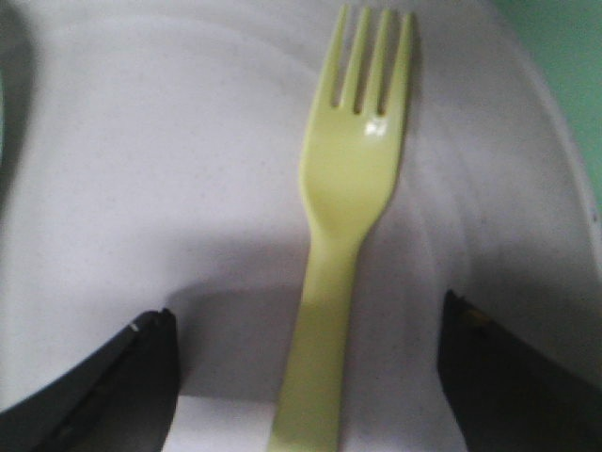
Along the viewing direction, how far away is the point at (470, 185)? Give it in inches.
4.9

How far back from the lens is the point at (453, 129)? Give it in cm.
12.4

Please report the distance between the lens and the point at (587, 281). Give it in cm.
11.5

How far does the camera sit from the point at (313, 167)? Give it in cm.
12.0

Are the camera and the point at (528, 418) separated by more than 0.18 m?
Nope.

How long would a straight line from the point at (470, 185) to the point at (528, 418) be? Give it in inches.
2.6

